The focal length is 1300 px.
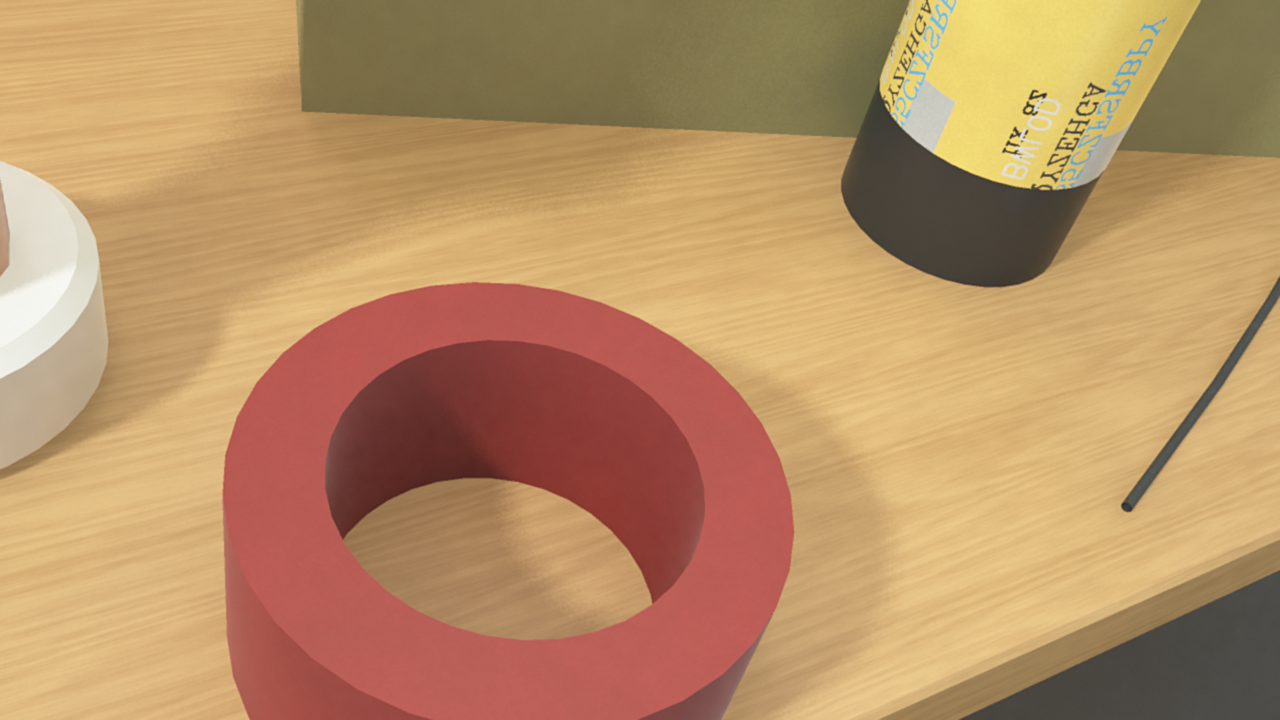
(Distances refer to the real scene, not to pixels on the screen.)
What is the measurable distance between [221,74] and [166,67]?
1.7 centimetres

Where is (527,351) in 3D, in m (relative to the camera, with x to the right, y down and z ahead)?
(-0.025, -0.002, 0.288)

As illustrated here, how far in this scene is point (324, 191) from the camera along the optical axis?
0.381 m

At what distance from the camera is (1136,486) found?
360 mm

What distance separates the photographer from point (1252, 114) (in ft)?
1.614

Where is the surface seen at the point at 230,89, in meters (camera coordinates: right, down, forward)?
(-0.128, -0.085, 0.406)

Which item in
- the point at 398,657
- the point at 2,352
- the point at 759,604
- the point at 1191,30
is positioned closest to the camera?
the point at 398,657

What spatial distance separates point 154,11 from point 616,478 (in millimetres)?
243

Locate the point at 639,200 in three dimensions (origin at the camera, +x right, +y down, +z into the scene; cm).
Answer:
(0.0, -5.0, 40.9)

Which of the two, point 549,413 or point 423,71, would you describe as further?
point 423,71

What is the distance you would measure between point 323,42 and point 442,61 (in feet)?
0.119

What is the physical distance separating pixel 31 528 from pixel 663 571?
0.455 ft

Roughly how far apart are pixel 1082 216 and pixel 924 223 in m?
0.085

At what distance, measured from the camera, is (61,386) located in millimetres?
290

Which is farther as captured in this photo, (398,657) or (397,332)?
(397,332)

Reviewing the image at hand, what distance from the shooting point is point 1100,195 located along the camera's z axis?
0.466 m

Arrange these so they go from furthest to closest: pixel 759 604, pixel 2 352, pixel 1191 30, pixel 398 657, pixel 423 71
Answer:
pixel 1191 30
pixel 423 71
pixel 2 352
pixel 759 604
pixel 398 657

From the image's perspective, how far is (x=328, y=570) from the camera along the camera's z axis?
0.234 m

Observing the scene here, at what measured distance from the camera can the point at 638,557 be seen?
0.308 metres

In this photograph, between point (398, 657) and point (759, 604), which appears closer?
point (398, 657)

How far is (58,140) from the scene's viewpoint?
373 millimetres

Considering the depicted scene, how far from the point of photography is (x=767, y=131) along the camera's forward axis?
0.449 metres

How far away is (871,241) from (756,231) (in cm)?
3.9
